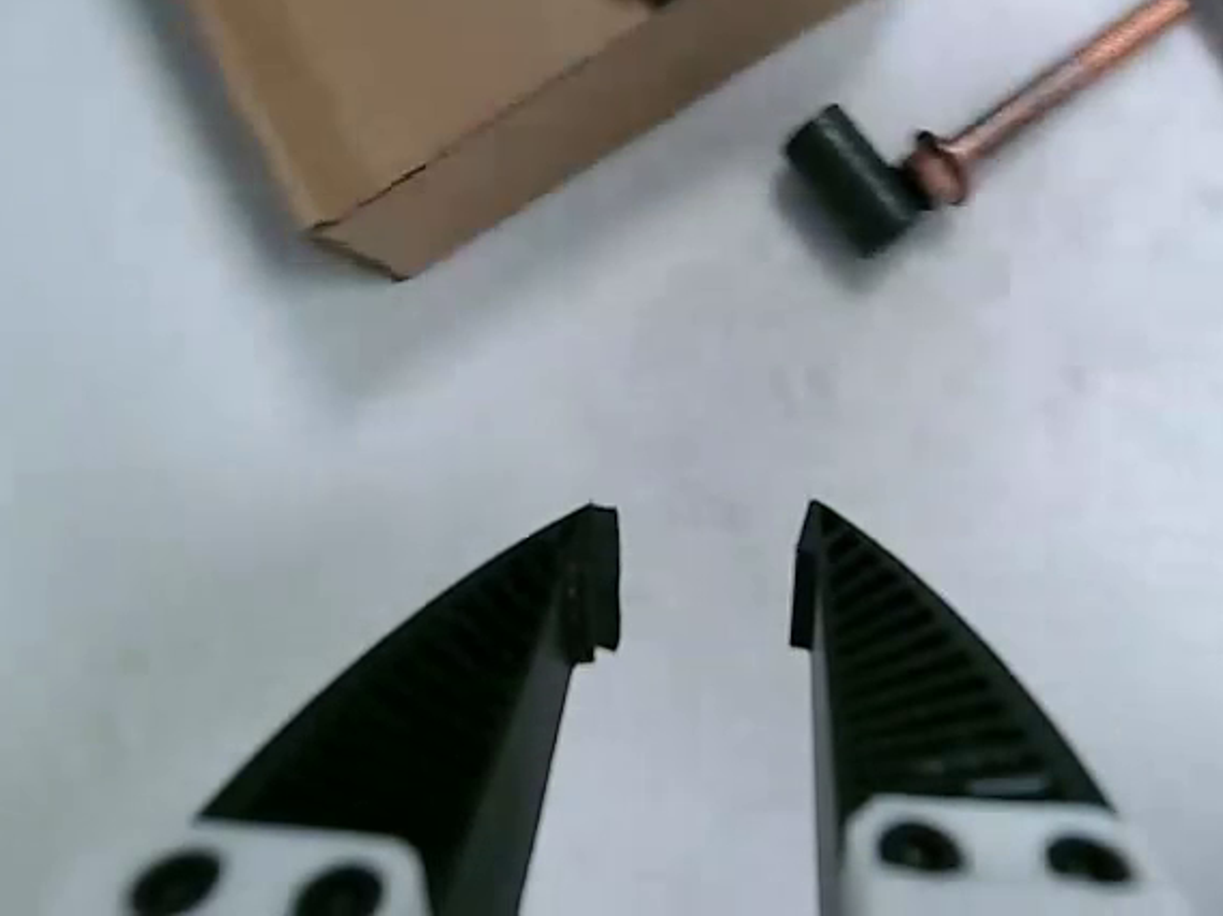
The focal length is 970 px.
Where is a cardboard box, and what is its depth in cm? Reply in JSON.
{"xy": [430, 54], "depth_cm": 23.7}
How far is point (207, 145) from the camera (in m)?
0.243
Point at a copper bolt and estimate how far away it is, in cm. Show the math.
Location: (940, 164)
Opposite edges: (919, 186), (1129, 11)
Size in the image = √((1129 − 919)² + (186 − 11)²) = 273 px
Real size ≈ 6.2 cm
Depth = focal length × real size ÷ size in the image = 970 × 6.2 ÷ 273 = 22.0 cm
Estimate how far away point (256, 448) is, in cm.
23.8
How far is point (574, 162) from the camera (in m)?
0.223
